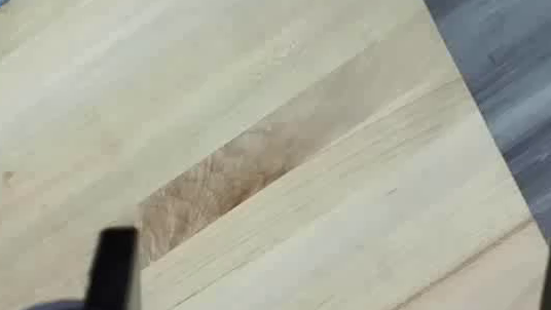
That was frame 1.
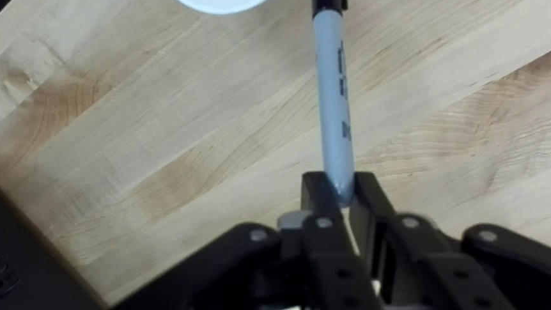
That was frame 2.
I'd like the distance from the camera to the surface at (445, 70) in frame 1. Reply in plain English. The image puts the surface at (445, 70) in frame 1 at a depth of 52.7 centimetres.
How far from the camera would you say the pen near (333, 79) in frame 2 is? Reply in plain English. The pen near (333, 79) in frame 2 is at a depth of 17.8 centimetres.
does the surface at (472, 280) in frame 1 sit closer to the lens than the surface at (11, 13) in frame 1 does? no
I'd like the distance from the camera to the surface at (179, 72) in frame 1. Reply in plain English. The image puts the surface at (179, 72) in frame 1 at a depth of 47.7 centimetres.
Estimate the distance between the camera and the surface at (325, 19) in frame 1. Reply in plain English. From the lens, the surface at (325, 19) in frame 1 is about 49.3 centimetres away.
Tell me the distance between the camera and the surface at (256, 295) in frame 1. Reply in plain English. Seen from the camera, the surface at (256, 295) in frame 1 lies at a depth of 54.2 centimetres.
